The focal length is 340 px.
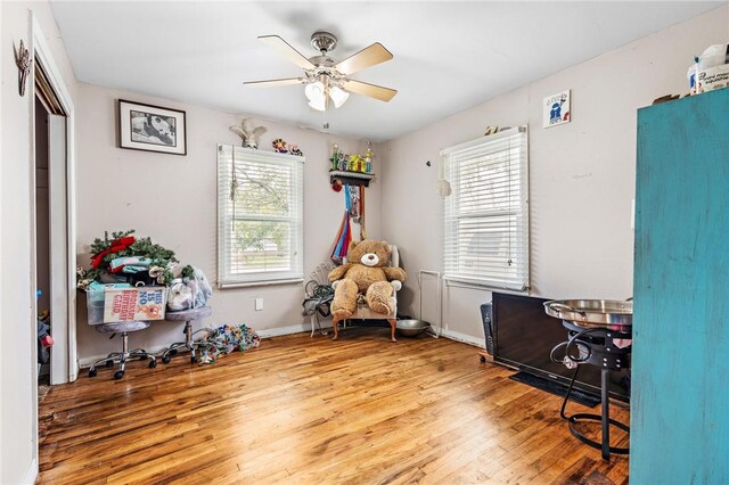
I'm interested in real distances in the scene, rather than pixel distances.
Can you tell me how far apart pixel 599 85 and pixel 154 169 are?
388cm

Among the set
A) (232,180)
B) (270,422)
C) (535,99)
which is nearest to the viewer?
(270,422)

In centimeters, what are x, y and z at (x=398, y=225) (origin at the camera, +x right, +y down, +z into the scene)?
(45, -22, 452)

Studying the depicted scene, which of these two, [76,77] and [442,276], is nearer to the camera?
[76,77]

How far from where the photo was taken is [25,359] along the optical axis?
1.48m

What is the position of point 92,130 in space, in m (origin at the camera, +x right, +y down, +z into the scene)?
(-2.40, -0.99, 3.00)

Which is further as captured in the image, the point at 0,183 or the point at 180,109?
the point at 180,109

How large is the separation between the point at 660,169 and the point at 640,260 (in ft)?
1.08

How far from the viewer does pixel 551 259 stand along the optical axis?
287 centimetres

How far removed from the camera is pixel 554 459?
5.50ft

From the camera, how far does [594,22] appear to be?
2.15 metres

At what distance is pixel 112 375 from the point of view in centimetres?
278

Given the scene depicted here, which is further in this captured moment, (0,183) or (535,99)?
(535,99)

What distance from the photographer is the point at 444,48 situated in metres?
2.44

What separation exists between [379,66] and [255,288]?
2.60 metres

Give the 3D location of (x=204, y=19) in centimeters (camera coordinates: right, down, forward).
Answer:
(-100, -139, 213)

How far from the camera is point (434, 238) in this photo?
400 cm

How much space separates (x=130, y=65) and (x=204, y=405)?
263 centimetres

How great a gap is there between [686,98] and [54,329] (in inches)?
152

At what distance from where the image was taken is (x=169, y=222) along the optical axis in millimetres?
3336

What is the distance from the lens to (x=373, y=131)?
429 centimetres

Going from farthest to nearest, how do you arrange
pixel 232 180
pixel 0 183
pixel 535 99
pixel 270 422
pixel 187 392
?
pixel 232 180 > pixel 535 99 > pixel 187 392 > pixel 270 422 > pixel 0 183

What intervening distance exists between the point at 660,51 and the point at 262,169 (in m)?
3.53
